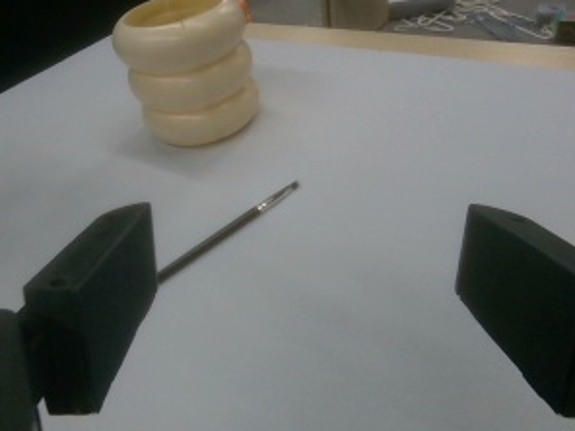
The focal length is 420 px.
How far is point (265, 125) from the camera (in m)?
0.361
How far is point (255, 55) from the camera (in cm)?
47.9
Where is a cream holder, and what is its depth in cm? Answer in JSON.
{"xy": [183, 51], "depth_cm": 29.6}
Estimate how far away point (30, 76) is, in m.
0.578
